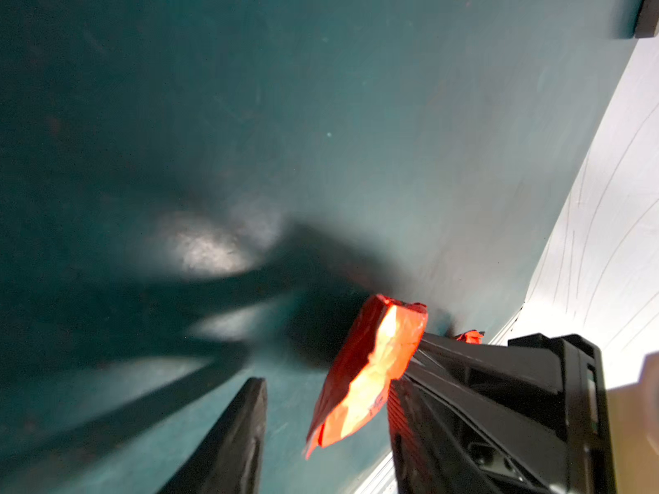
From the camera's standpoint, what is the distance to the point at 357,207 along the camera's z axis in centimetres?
11.1

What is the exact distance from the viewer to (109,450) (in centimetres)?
7.9

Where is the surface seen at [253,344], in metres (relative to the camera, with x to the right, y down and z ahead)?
(-0.027, 0.033, 0.101)

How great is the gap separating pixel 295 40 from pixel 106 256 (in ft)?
0.217

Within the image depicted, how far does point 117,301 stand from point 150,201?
2.4 centimetres

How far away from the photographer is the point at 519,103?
0.593ft

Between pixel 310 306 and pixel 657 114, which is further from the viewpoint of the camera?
pixel 657 114

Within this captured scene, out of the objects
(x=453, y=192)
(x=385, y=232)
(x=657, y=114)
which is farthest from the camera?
(x=657, y=114)

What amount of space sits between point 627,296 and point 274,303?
0.670 m

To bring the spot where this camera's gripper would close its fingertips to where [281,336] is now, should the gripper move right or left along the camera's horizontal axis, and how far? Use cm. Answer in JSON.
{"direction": "left", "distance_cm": 1.9}

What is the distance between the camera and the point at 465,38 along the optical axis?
0.116 m

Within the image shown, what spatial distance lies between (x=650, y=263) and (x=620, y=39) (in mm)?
351

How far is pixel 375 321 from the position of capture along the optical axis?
0.335 ft

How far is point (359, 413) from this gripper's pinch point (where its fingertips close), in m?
0.026

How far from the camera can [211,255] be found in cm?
7.7

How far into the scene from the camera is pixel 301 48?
7.2cm

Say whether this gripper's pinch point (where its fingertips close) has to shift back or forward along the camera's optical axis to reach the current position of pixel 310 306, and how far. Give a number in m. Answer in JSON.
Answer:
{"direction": "forward", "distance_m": 0.018}

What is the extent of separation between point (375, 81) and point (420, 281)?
0.402 ft

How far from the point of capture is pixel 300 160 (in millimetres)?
85

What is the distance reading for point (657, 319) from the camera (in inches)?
18.40

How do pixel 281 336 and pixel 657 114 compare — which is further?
pixel 657 114

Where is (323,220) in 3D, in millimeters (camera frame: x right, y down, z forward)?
(-2, -9, 101)

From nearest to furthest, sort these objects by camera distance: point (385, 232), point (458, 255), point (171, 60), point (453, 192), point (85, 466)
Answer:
point (171, 60), point (85, 466), point (385, 232), point (453, 192), point (458, 255)

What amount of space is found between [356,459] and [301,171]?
0.234 meters

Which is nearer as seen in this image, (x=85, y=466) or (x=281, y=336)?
(x=85, y=466)

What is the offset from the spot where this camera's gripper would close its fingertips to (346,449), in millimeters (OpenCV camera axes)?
(12, 89, 107)

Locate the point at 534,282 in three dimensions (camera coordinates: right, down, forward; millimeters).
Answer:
(433, 69, 586)
